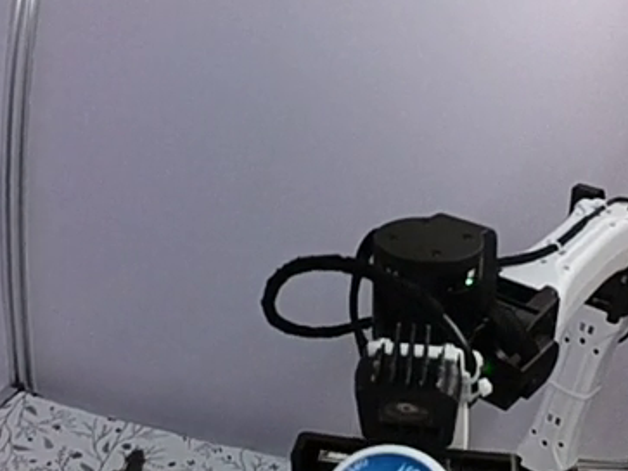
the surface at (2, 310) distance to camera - 0.861 m
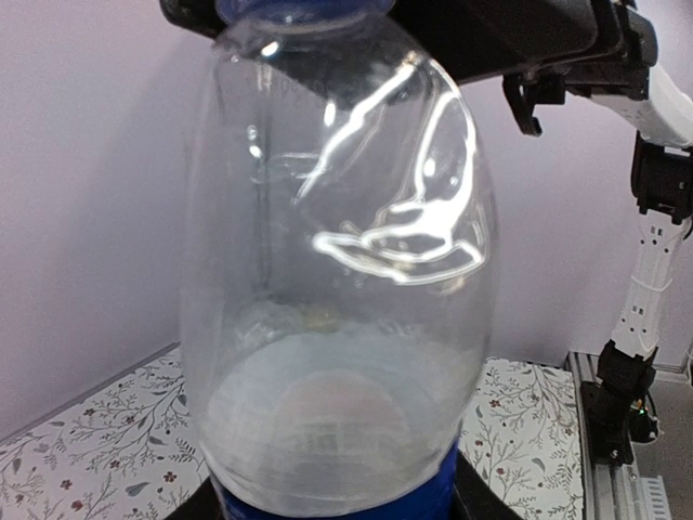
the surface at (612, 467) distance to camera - 0.353 m
